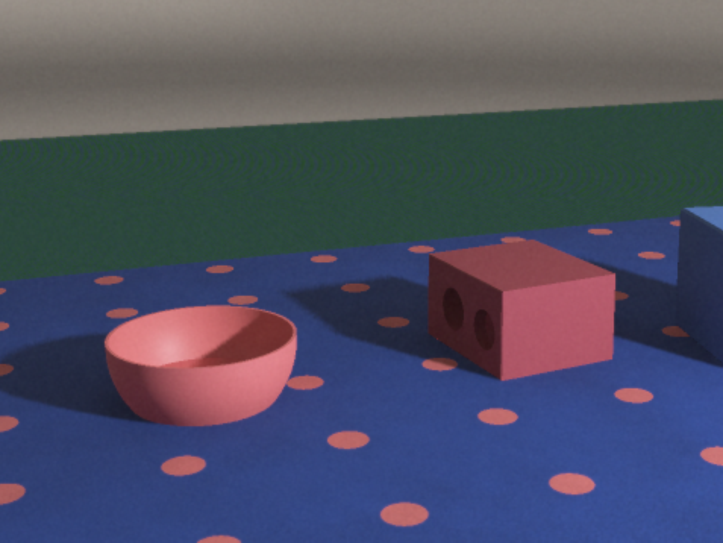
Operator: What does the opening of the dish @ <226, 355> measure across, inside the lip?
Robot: 7 centimeters.
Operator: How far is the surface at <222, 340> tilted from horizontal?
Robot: 72°.
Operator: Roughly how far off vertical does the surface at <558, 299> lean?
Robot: 0°.
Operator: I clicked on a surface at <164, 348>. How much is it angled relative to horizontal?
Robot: 71°.
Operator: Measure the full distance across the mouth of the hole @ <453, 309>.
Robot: 2 centimeters.
